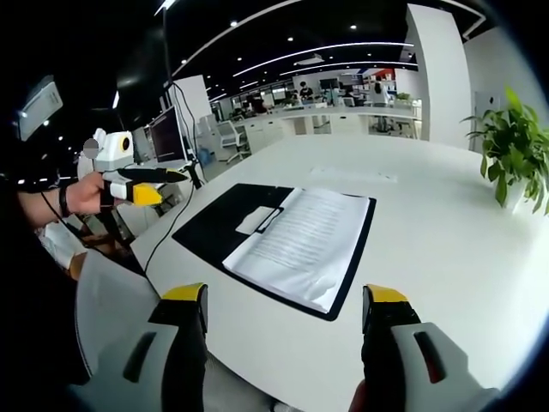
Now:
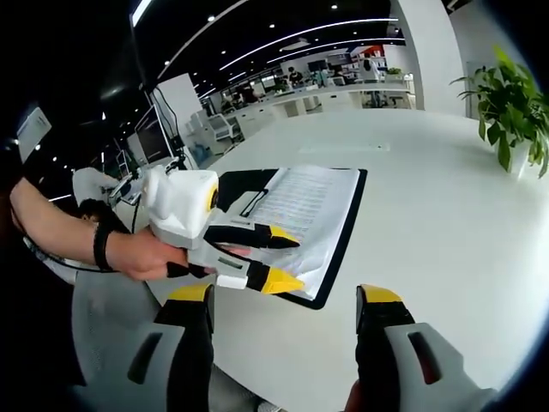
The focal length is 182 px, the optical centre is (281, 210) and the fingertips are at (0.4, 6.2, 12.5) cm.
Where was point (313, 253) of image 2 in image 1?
[328, 271]
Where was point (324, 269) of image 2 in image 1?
[338, 286]
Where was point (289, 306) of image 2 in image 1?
[303, 317]
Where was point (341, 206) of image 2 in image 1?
[353, 231]
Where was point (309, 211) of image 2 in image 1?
[324, 233]
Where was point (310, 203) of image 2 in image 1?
[324, 225]
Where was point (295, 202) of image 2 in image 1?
[311, 223]
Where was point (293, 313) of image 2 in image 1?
[307, 323]
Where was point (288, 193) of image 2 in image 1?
[304, 214]
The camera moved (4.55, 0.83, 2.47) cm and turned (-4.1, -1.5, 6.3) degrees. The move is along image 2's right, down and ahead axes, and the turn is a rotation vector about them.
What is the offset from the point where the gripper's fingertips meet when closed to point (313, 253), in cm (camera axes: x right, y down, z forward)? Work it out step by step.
Match in image 1: (328, 271)
Lens distortion: too large to triangulate
Depth: about 24.3 cm
Right of the camera: about 4.4 cm
Down from the camera: about 6.0 cm
Offset = (right, down, depth) - fingertips = (4.4, 6.0, 24.3) - (0.4, 6.2, 12.5) = (4.0, -0.2, 11.8) cm
Between the fingers? no
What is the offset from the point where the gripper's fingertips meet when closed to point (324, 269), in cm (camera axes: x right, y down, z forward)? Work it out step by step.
Match in image 1: (338, 286)
Lens distortion: too large to triangulate
Depth: about 22.6 cm
Right of the camera: about 5.7 cm
Down from the camera: about 7.8 cm
Offset = (right, down, depth) - fingertips = (5.7, 7.8, 22.6) - (0.4, 6.2, 12.5) = (5.3, 1.6, 10.1) cm
Between the fingers? no
